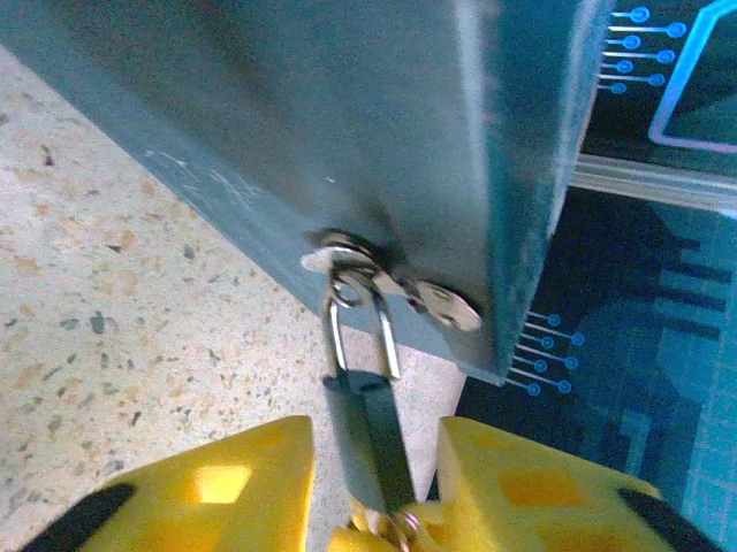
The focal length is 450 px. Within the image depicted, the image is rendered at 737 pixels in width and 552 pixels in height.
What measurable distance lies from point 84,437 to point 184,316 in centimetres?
3.4

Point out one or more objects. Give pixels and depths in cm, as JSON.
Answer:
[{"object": "padlock", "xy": [363, 403], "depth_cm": 8.5}]

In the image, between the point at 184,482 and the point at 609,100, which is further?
the point at 609,100

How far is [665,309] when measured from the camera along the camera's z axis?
64.2 centimetres

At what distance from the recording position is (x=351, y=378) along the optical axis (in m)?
0.091

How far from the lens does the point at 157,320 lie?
10.6 centimetres

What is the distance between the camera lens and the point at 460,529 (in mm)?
73

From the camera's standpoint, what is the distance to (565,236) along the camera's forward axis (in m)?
0.721

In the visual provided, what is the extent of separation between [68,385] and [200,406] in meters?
0.044

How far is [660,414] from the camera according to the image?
600mm

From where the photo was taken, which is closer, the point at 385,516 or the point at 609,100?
the point at 385,516

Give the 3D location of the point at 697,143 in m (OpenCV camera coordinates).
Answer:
(0.455, -0.183, 0.613)

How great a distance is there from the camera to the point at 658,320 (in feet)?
2.099

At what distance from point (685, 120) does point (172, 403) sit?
2.308ft

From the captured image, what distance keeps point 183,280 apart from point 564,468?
0.300 ft

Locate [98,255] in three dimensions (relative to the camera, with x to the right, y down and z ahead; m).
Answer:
(-0.054, -0.004, 0.089)

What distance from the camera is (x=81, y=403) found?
9.4cm

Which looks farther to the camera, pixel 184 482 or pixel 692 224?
pixel 692 224
